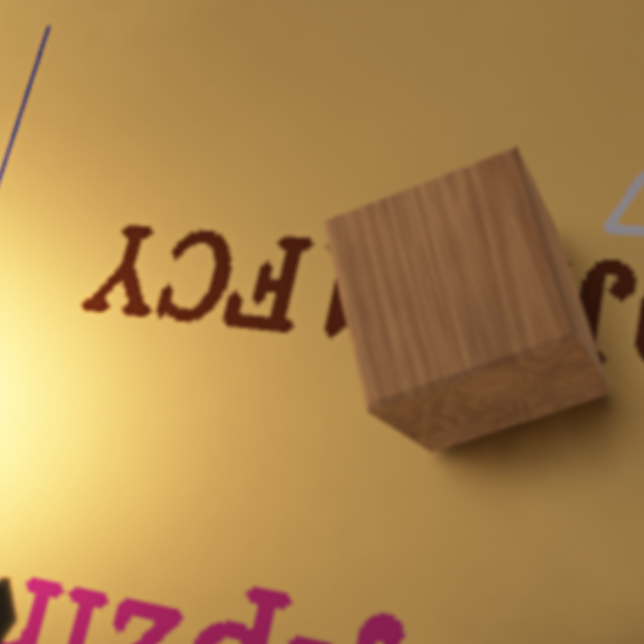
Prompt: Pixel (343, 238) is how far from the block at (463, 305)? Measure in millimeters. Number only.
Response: 28

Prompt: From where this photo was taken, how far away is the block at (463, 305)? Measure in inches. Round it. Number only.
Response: 7

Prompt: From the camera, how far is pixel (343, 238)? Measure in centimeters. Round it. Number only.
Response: 19

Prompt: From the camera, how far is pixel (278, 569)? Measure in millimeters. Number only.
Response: 216

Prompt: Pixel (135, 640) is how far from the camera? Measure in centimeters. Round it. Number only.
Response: 22

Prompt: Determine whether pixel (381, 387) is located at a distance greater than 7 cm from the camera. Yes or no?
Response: yes

